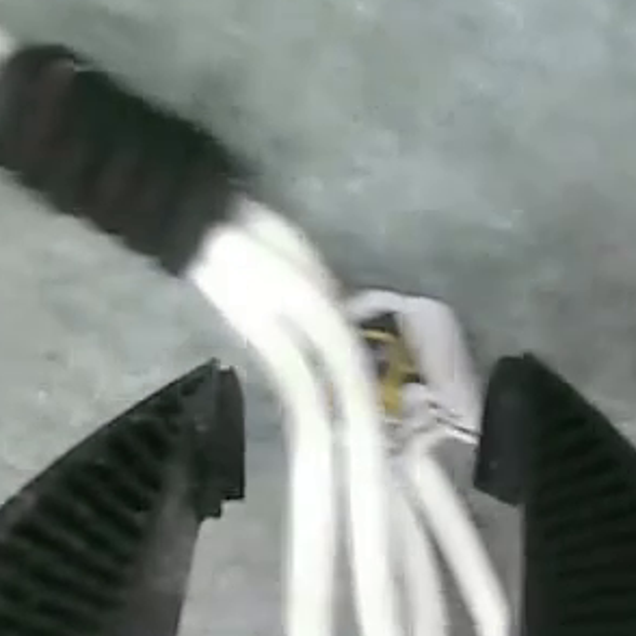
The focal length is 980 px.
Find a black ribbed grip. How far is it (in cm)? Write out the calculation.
Pixel: (115, 161)
Endpoints: (71, 213), (137, 98)
Size in the image = √((137 - 71)² + (213 - 98)²) = 133 px
Actual size ≈ 1.6 cm
Depth = focal length × actual size / size in the image = 980 × 1.6 / 133 = 11.8 cm
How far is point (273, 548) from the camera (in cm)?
15.2
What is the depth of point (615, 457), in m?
0.109
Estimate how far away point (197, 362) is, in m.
0.135
